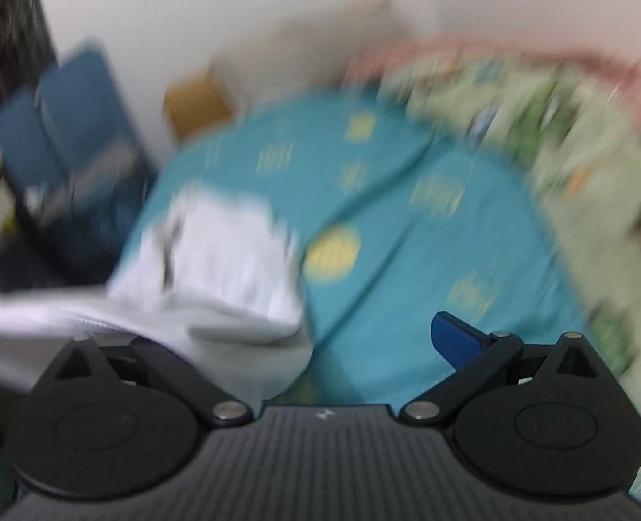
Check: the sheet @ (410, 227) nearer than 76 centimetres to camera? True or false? true
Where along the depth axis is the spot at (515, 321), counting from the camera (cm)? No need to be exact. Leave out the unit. 27
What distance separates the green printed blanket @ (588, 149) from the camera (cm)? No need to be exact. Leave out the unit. 29
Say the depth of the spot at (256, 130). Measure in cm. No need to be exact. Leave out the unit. 83
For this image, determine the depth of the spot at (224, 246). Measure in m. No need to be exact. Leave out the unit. 0.37
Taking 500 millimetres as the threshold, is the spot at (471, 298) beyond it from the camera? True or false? false
